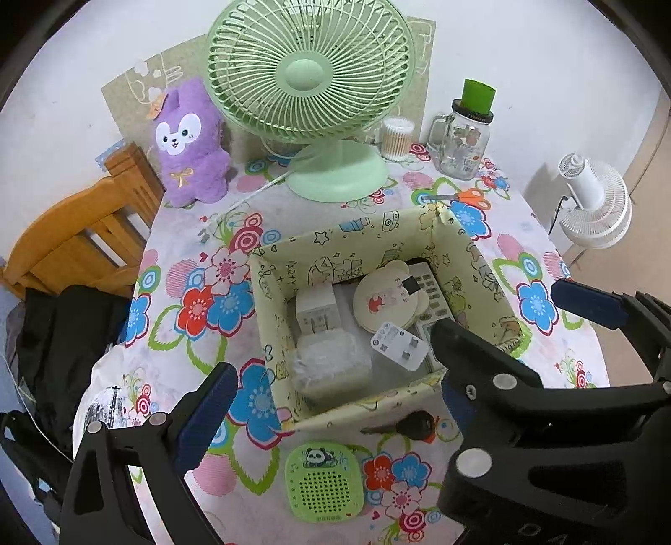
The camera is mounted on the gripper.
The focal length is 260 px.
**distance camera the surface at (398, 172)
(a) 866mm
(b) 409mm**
b

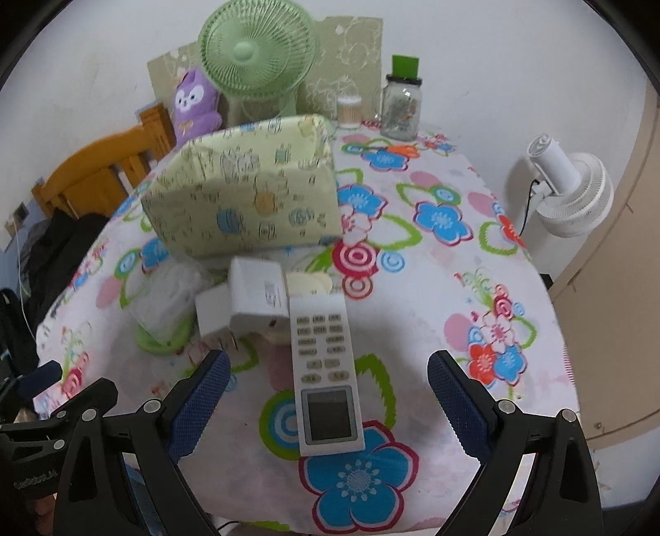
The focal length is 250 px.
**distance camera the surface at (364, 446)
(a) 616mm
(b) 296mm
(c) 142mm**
c

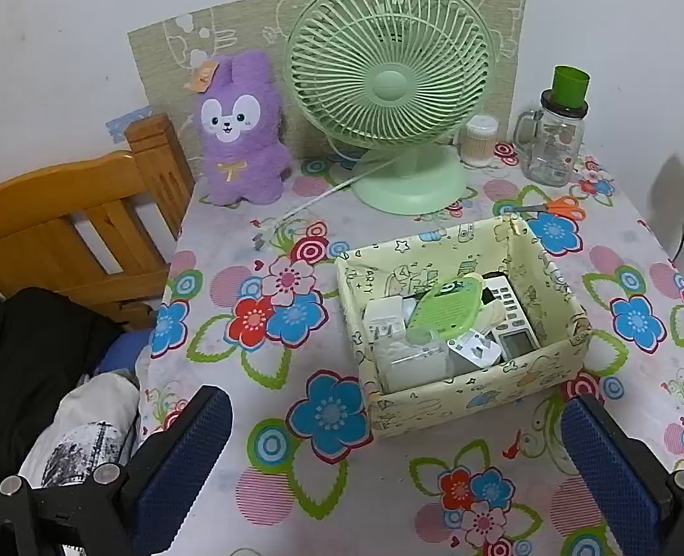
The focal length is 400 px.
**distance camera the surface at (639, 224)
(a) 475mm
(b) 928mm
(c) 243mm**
a

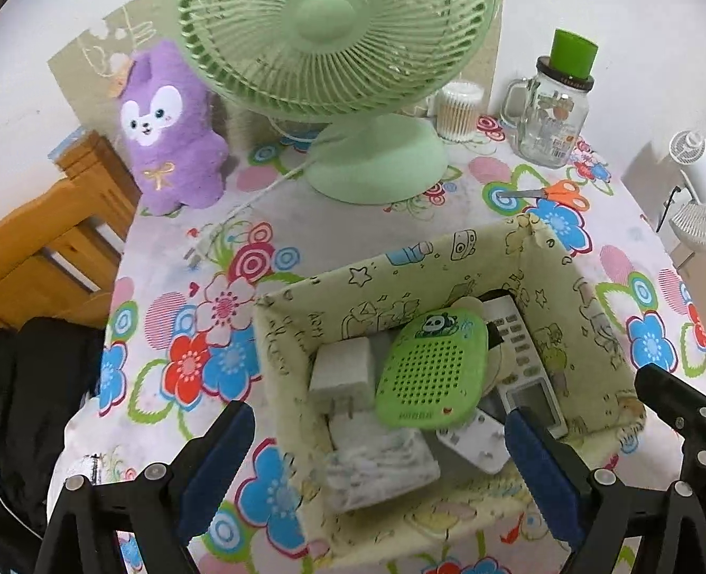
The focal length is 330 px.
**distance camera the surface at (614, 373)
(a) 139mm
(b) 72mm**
a

